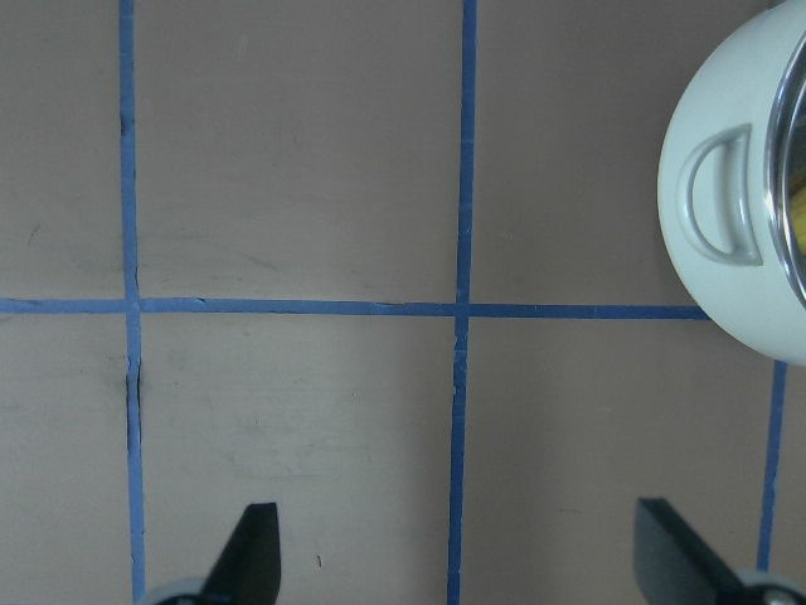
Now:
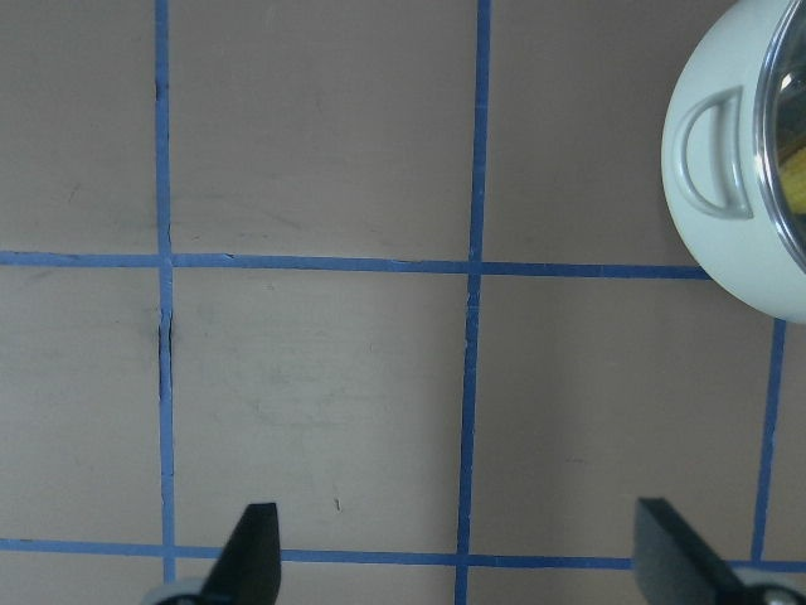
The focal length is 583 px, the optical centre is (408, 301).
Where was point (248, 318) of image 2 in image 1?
[222, 365]
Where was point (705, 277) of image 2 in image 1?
[704, 317]
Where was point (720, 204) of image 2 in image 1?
[727, 250]
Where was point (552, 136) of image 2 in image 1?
[542, 171]
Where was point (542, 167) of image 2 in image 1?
[531, 203]
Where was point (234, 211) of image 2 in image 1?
[206, 252]
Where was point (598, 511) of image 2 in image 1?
[595, 563]
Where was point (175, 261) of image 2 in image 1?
[143, 306]
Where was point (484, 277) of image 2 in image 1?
[472, 320]
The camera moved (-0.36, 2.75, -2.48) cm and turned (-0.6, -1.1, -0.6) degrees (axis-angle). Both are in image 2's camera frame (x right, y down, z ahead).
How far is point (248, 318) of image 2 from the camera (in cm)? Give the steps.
Match in image 1: (222, 365)
Lens distortion: small
Corrected for the turn = (222, 365) rotated by (0.6, 1.1, 0.6) degrees = (234, 357)
Shift in y = 357 - 318 = 39 px
Pixels from centre = 357 - 301 = 56 px
Depth = (focal length · move down - pixels from centre · move ahead) / shift = (583 · 2.75 - 56 · (-2.48)) / 39 = (1603.25 - (-138.88)) / 39 = 1742.13 / 39 = 44.7 cm
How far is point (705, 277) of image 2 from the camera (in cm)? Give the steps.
Match in image 1: (704, 317)
Lens distortion: small
Corrected for the turn = (704, 317) rotated by (0.6, 1.1, 0.6) degrees = (718, 314)
Shift in y = 314 - 277 = 37 px
Pixels from centre = 314 - 301 = 13 px
Depth = (focal length · move down - pixels from centre · move ahead) / shift = (583 · 2.75 - 13 · (-2.48)) / 37 = (1603.25 - (-32.24)) / 37 = 1635.49 / 37 = 44.2 cm
